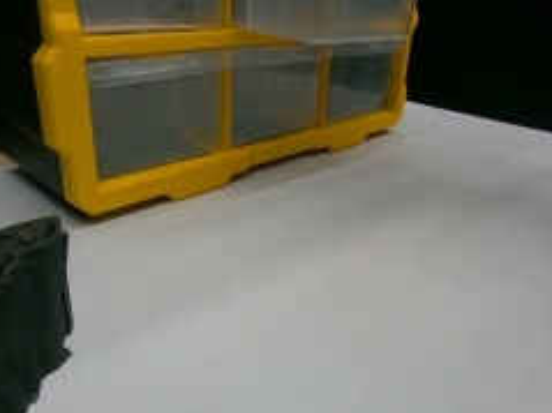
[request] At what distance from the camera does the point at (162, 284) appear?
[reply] 0.277 m from the camera.
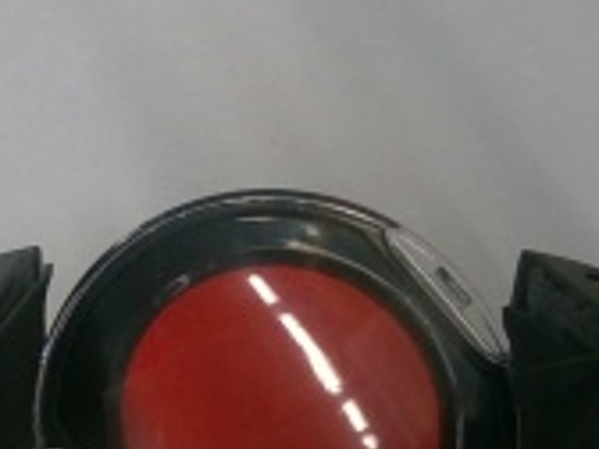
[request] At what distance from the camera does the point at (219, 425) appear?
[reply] 0.080 m from the camera.
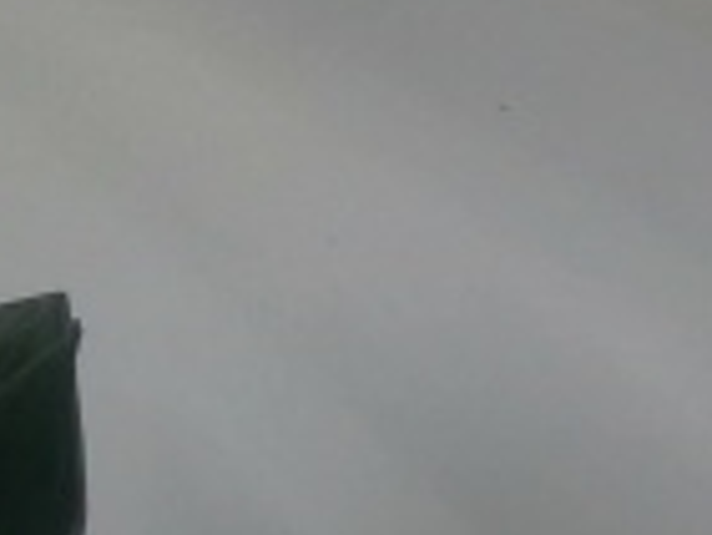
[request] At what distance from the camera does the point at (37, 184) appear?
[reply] 0.207 m from the camera.
